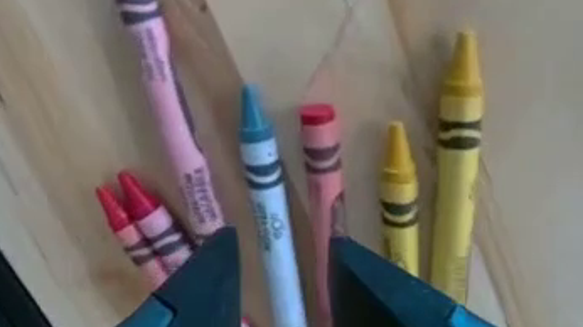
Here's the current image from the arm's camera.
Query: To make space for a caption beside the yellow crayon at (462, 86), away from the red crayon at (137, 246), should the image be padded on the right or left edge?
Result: right
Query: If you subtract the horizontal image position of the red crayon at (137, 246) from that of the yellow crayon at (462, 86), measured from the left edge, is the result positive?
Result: yes
